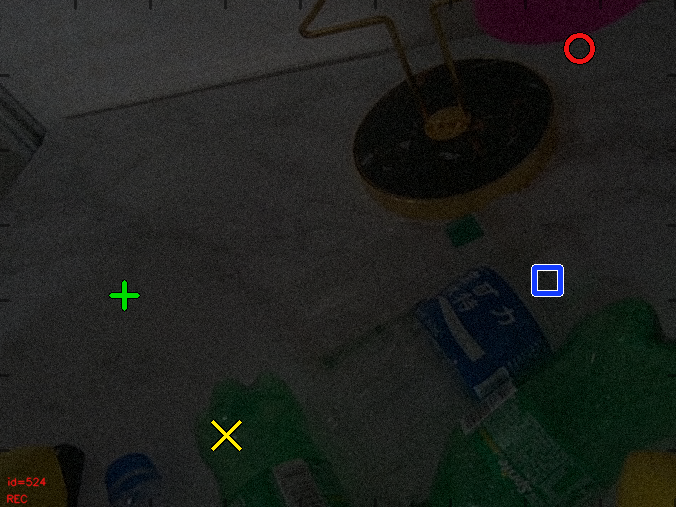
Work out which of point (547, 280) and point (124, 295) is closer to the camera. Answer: point (547, 280)
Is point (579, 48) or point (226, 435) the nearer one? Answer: point (226, 435)
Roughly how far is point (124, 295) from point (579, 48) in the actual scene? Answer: 42.9 centimetres
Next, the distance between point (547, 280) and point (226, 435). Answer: 18.8 centimetres
